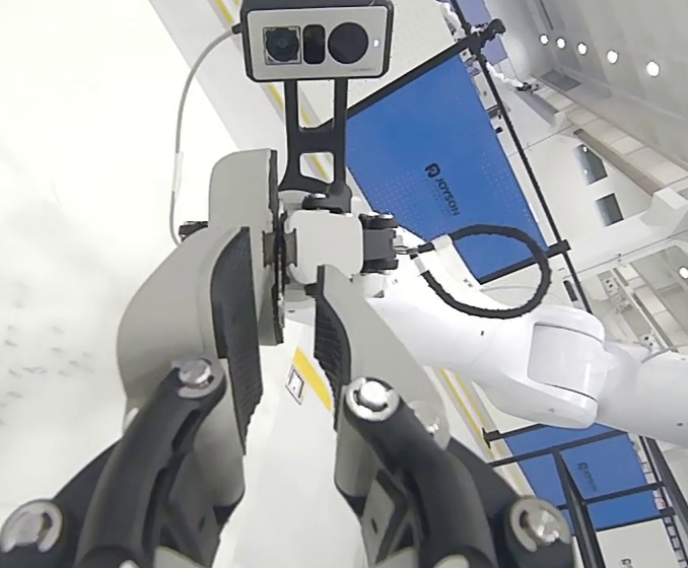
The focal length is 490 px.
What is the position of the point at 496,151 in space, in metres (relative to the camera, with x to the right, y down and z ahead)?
(0.839, -0.729, 2.737)

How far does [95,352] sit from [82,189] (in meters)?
0.132

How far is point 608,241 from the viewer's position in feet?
20.707

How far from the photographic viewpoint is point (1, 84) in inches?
12.55

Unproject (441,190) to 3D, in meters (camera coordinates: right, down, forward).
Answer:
(0.568, -0.547, 2.884)

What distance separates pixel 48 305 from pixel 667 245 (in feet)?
23.814

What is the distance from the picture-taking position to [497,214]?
2899 millimetres

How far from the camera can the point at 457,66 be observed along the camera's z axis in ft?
8.409

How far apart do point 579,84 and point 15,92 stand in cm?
898.2

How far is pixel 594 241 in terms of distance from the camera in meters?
6.364

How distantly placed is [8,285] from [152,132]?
0.254 m

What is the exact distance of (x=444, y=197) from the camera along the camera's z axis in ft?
9.513

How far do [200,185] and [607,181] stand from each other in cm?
737.5

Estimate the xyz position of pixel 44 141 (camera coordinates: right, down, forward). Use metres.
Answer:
(-0.224, -0.107, 0.339)

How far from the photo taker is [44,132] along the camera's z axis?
341 millimetres

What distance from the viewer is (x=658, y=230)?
20.063ft

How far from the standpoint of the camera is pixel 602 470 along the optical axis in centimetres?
335.1

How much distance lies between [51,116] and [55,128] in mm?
11
